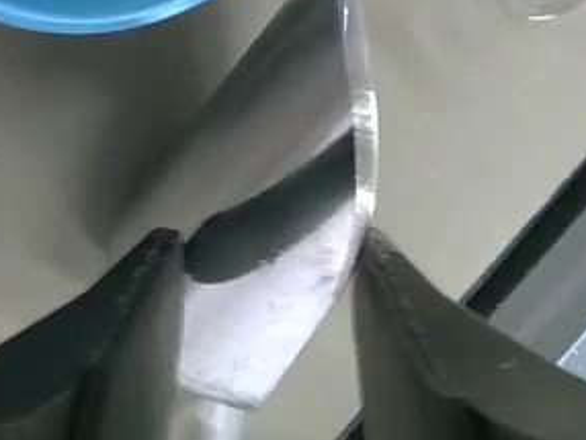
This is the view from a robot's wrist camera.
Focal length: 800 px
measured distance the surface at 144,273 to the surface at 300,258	3.1 cm
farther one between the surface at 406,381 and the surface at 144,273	the surface at 144,273
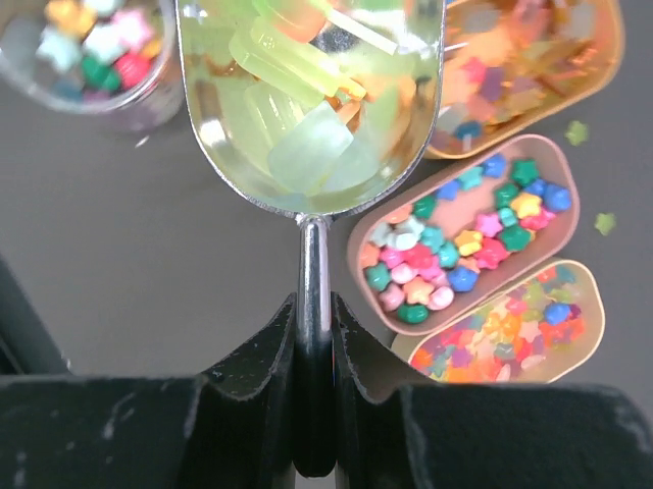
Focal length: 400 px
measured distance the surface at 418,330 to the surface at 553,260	13.2 cm
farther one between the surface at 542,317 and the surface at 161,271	the surface at 542,317
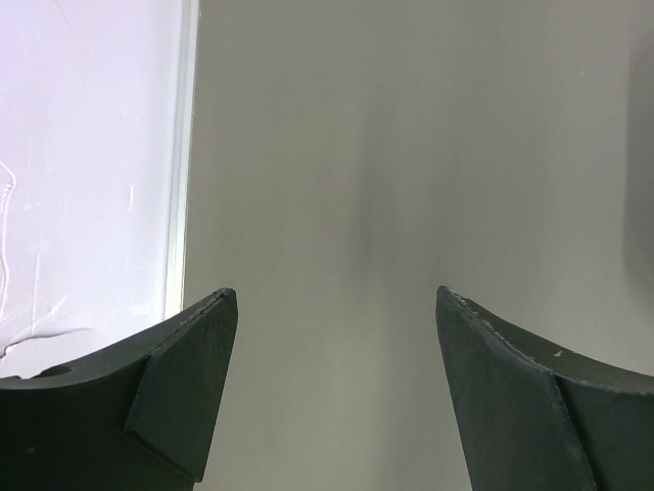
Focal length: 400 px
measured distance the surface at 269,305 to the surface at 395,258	11.6 cm
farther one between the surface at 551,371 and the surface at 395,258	the surface at 395,258
